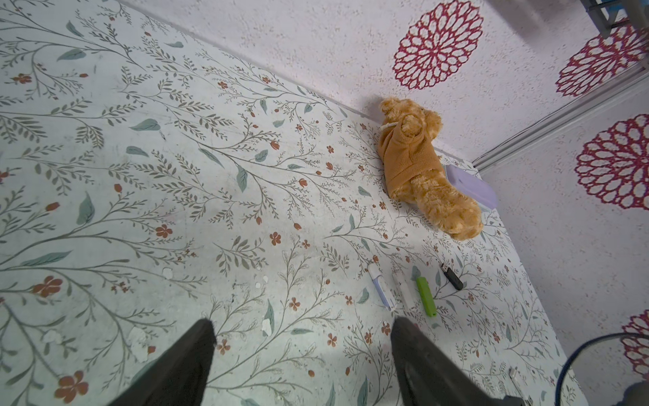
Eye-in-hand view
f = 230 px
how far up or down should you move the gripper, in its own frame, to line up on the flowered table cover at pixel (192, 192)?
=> Go 3 centimeters down.
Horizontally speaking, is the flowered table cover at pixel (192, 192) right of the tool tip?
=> No
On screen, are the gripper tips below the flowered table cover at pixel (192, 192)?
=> Yes.
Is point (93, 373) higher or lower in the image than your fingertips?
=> In the image, point (93, 373) appears lower than the fingertips.
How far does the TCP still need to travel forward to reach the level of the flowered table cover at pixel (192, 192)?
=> Something like 19 centimeters.
